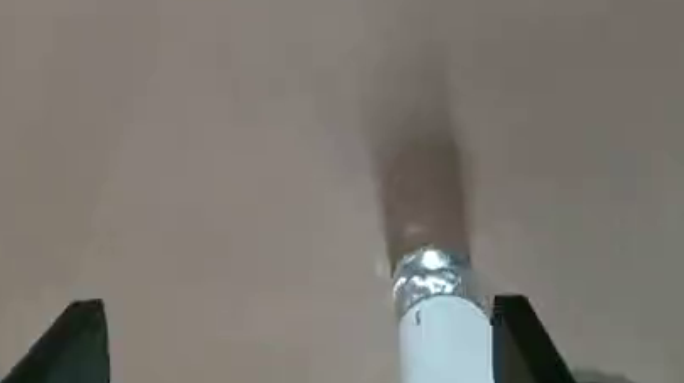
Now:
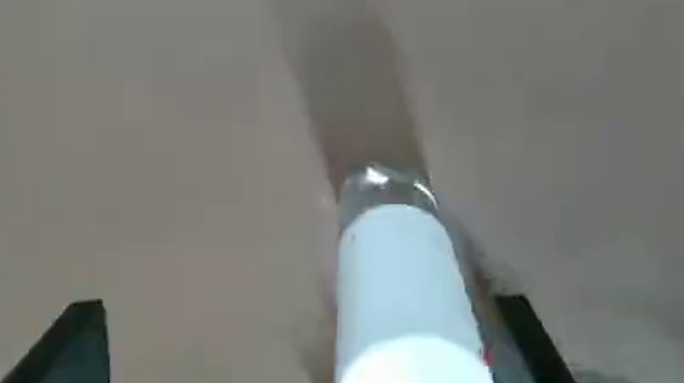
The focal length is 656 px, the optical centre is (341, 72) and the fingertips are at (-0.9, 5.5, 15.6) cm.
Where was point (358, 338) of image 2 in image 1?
out of view
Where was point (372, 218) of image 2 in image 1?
[427, 308]
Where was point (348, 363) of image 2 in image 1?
out of view
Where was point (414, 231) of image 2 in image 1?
[462, 323]
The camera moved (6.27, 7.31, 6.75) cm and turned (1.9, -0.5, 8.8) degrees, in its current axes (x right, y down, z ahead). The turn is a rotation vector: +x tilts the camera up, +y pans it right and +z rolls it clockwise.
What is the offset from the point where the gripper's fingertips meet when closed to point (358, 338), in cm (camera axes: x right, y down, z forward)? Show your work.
In image 1: out of view, so can't triangulate
Depth by eye ~ 24.0 cm
Right of the camera = (x - centre x) * depth / focal length = (358 - 341) * 24.0 / 656 = 0.6 cm
Down from the camera = (y - centre y) * depth / focal length = (338 - 72) * 24.0 / 656 = 9.7 cm
Offset = (right, down, depth) - fingertips = (0.6, 9.7, 24.0) - (-0.9, 5.5, 15.6) = (1.5, 4.2, 8.4) cm
Between the fingers? no
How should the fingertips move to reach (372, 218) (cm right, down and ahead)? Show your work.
In image 1: (427, 308)
Lens distortion: small
Without the rotation = (427, 308) rotated by (-1.9, 0.5, -8.8) degrees = (471, 316)
Disparity in x = 471 - 372 = 99 px
Pixels from centre = 471 - 341 = 130 px
Depth = (focal length * move right - pixels from centre * move ahead) / disparity = (656 * 6.27 - 130 * 6.75) / 99 = (4113.12 - 877.5) / 99 = 3235.62 / 99 = 32.7 cm
Right of the camera = (x - centre x) * depth / focal length = (372 - 341) * 32.7 / 656 = 1.5 cm
Down from the camera = (y - centre y) * depth / focal length = (218 - 72) * 32.7 / 656 = 7.3 cm
Offset = (right, down, depth) - fingertips = (1.5, 7.3, 32.7) - (-0.9, 5.5, 15.6) = (2.4, 1.8, 17.1) cm
Between the fingers? no
